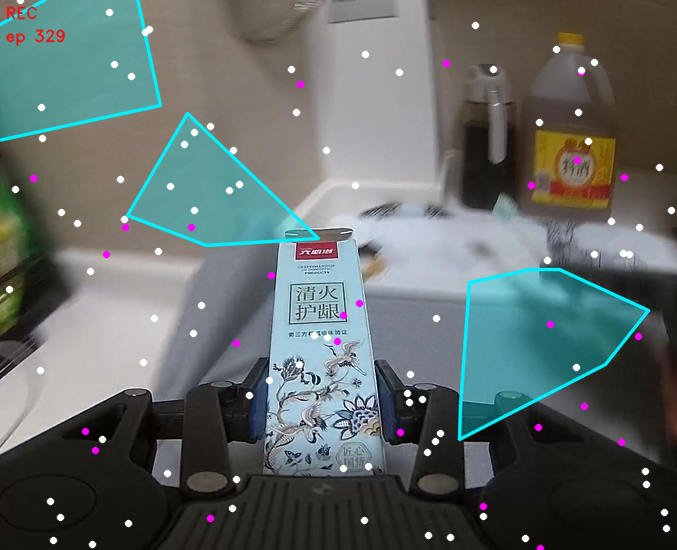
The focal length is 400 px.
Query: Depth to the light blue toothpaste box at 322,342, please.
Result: Its depth is about 13.0 cm.
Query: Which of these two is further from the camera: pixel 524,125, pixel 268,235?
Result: Pixel 524,125 is further.
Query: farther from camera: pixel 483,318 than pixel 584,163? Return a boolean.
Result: False
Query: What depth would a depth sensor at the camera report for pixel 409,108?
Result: 48.3 cm or so.
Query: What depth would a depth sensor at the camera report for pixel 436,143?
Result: That's 49.9 cm.
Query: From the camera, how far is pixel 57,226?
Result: It's about 46.8 cm away.
